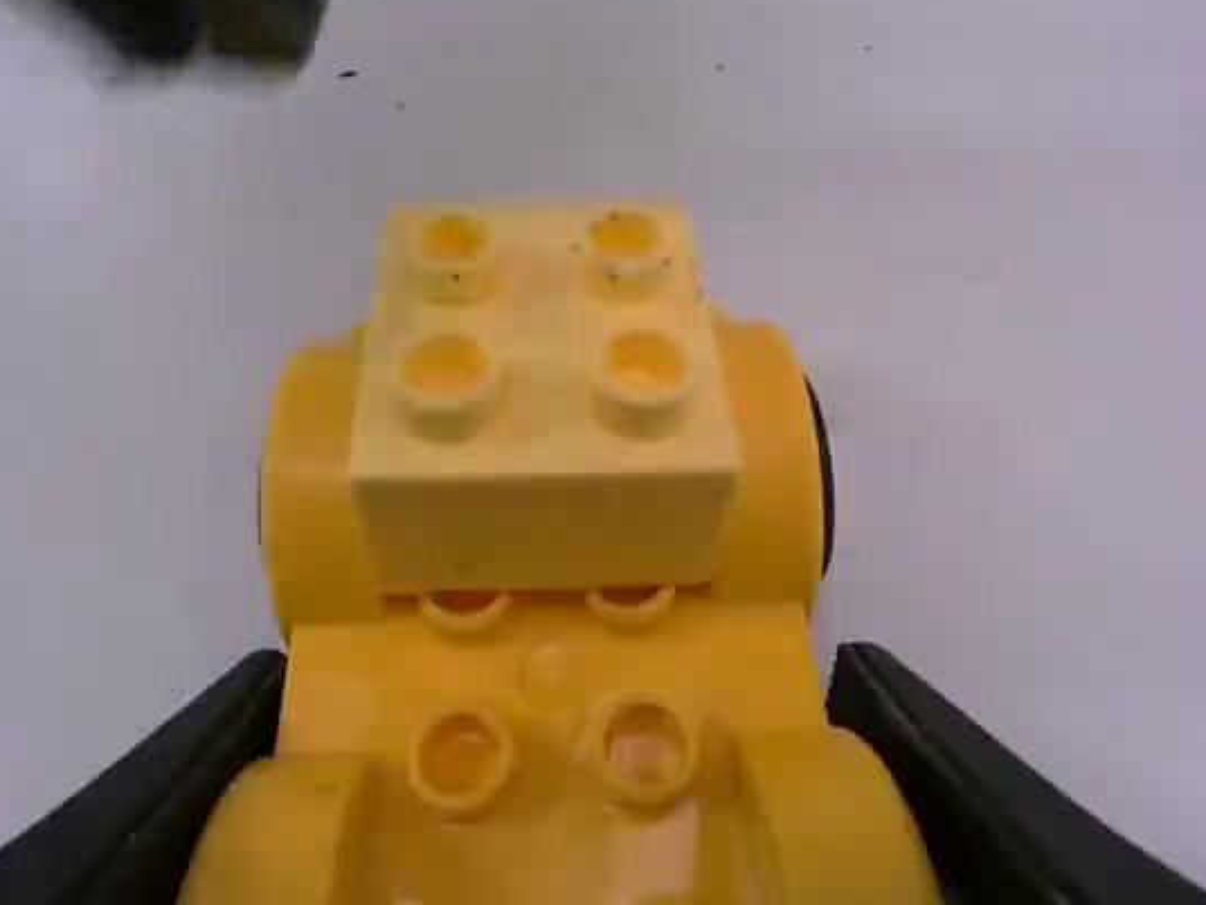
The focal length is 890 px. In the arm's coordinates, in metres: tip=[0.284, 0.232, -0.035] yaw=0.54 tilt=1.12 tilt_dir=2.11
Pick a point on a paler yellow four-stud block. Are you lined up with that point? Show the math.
Paler yellow four-stud block: at (541, 435)
Going straight down, the gripper lands at: (576, 698)
Gap right in the image ≈ -0.002 m
Gap up in the image ≈ 0.012 m
Image right, in the arm's axes = (cos(yaw), sin(yaw)) = (cos(0.54), sin(0.54)) = (0.858, 0.514)
Image up, in the arm's axes = (-sin(yaw), cos(yaw)) = (-0.514, 0.858)
Move = gap right × image right + gap up × image up = -0.002 × (0.858, 0.514) + 0.012 × (-0.514, 0.858) = (-0.008, 0.009) m
New position = tip + move = (0.284, 0.232) + (-0.008, 0.009) = (0.276, 0.241) m
Distance to move = √((-0.008)² + 0.009²) = 0.012 m
Lined up (within 0.02 m)? 0.012 < 0.02, so yes
